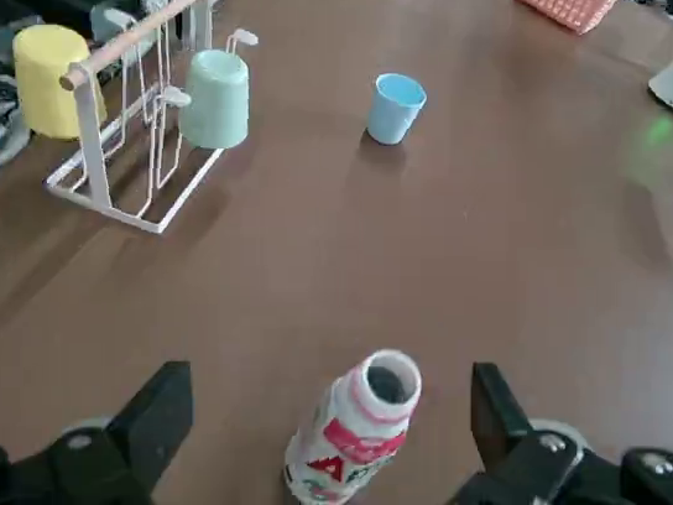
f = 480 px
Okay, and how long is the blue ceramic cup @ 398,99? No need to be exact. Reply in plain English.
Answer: The object referred to as the blue ceramic cup @ 398,99 is roughly 0.10 m long.
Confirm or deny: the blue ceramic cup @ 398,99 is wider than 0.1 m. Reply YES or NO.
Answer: NO
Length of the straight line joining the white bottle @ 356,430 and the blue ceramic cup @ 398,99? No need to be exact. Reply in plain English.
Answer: The distance of the white bottle @ 356,430 from the blue ceramic cup @ 398,99 is about 0.55 m.
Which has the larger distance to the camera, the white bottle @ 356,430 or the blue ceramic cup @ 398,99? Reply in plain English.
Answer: Between the white bottle @ 356,430 and the blue ceramic cup @ 398,99, the object deeper in the scene is the blue ceramic cup.
